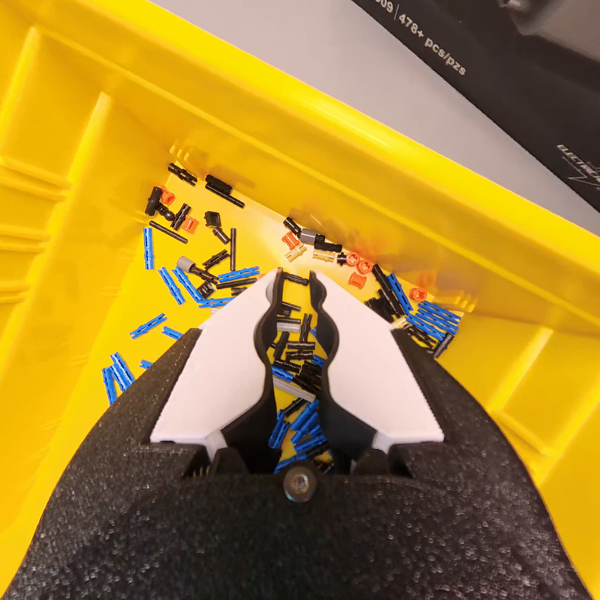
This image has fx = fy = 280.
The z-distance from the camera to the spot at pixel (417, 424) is 6.6 centimeters.
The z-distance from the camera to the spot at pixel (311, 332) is 16.1 centimeters.
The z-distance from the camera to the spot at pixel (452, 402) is 7.1 centimeters.
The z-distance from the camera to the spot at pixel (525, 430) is 9.6 centimeters.
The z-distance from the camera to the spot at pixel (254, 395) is 7.2 centimeters.
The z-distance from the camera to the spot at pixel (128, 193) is 14.0 centimeters.
